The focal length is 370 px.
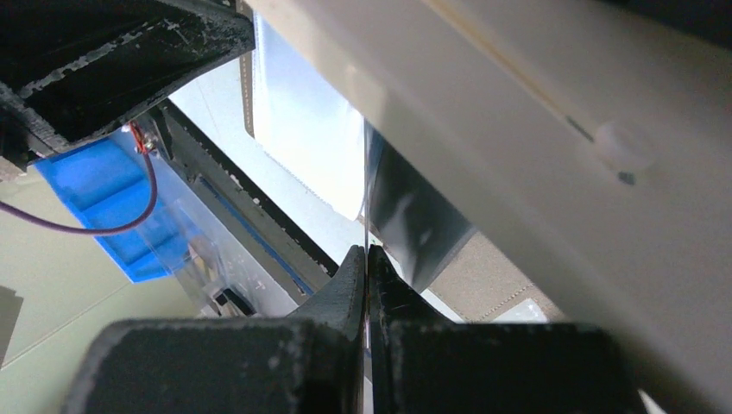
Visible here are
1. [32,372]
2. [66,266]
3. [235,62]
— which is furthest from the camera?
[32,372]

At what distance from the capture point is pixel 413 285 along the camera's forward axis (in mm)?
184

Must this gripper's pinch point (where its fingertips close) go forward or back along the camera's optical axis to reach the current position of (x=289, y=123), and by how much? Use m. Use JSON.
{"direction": "forward", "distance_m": 0.031}

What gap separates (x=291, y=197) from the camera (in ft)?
0.79

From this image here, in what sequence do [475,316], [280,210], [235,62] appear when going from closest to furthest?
[475,316] → [235,62] → [280,210]

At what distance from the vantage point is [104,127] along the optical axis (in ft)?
0.44

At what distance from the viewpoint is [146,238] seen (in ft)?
2.10

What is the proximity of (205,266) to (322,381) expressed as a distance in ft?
2.05

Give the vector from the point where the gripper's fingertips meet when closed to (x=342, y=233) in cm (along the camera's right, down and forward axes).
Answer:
(-1.5, -0.3, 6.7)

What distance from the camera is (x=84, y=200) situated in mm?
548

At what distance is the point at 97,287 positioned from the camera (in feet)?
4.69

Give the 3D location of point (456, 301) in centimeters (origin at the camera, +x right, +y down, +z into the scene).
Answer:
(4.1, 4.3, 17.2)

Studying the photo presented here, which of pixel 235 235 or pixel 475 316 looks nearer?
pixel 475 316

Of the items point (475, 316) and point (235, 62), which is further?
point (235, 62)

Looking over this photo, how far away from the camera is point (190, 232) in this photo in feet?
1.84

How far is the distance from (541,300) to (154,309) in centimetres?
195.4

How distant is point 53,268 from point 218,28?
154.2 centimetres

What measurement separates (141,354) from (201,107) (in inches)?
10.36

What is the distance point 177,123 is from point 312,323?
1.110 ft

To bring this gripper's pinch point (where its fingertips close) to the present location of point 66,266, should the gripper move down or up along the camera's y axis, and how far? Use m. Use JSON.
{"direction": "down", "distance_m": 0.185}

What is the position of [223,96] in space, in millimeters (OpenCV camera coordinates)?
(-88, -68, 224)

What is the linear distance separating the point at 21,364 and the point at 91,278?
16.19 inches

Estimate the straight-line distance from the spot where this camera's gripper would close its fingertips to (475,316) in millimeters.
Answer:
62

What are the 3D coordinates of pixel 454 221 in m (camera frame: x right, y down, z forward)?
(0.031, 0.005, 0.137)

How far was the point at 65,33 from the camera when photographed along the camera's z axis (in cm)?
11.5

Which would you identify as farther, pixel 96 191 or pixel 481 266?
pixel 96 191

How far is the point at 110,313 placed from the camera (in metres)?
1.54
